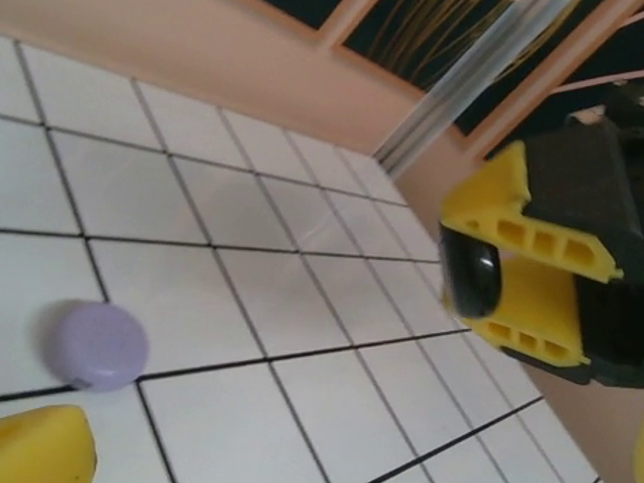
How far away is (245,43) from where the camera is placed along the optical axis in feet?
1.930

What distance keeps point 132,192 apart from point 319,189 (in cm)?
25.4

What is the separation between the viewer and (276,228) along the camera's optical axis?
509 mm

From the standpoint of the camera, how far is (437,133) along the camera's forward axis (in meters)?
0.834

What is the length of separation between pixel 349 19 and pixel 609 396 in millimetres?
546

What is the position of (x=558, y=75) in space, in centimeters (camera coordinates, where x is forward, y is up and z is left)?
(73.4, 22.5, -32.1)

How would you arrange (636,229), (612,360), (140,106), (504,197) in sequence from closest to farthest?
(636,229) < (504,197) < (612,360) < (140,106)

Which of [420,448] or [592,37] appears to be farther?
[592,37]

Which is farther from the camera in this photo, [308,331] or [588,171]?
[308,331]

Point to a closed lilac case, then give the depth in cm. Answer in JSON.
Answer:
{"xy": [93, 345], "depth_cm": 28.3}

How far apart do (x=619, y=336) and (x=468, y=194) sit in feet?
0.289

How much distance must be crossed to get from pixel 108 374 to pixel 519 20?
0.709 metres

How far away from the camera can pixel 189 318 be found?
365mm

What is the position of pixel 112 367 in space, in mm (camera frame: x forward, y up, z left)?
(282, -62, 103)

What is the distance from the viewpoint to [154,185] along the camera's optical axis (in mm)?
433

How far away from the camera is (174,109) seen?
1.743 feet

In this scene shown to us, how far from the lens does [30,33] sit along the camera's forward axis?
0.464 meters

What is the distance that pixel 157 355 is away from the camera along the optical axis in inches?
12.92
